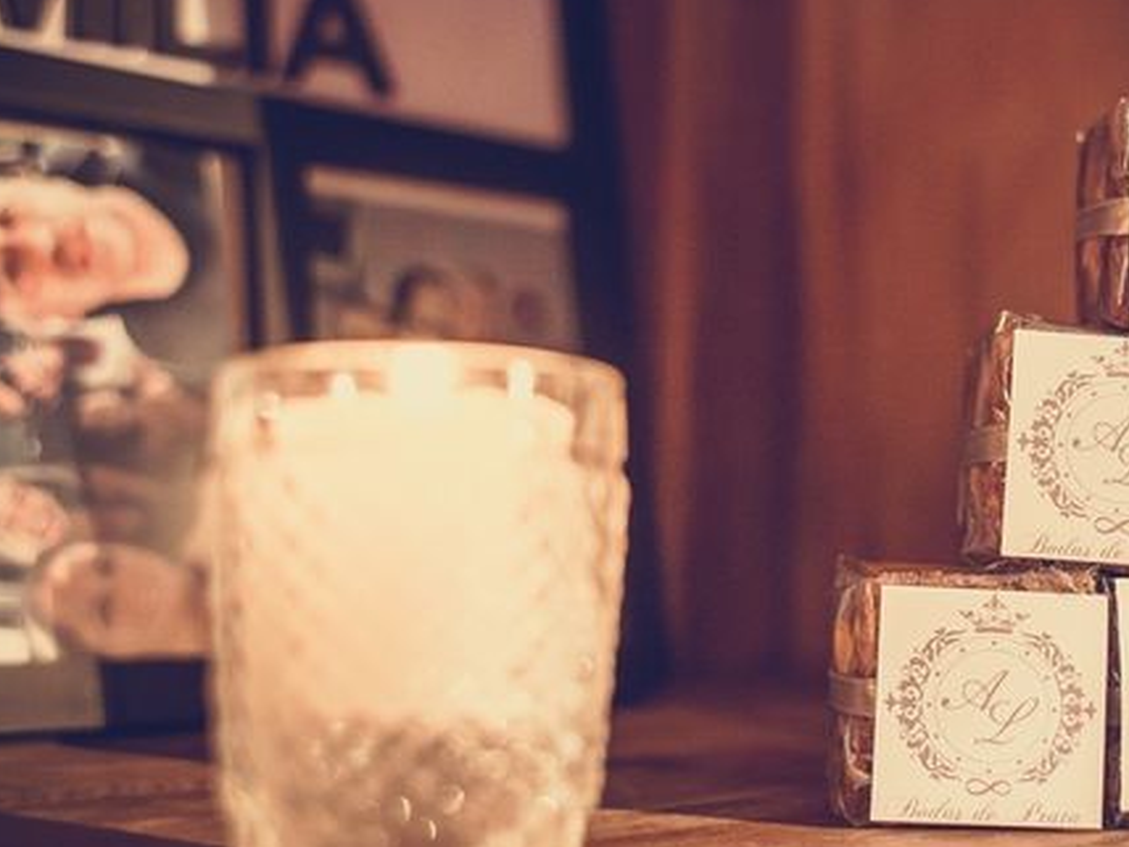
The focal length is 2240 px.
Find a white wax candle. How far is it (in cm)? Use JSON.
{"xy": [412, 550], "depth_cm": 36.0}
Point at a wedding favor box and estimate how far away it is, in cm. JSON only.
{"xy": [966, 695], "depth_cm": 45.0}
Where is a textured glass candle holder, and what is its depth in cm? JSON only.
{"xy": [412, 624], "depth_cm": 36.0}
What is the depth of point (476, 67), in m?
0.648
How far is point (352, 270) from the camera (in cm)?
60.0
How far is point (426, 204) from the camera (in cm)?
62.2
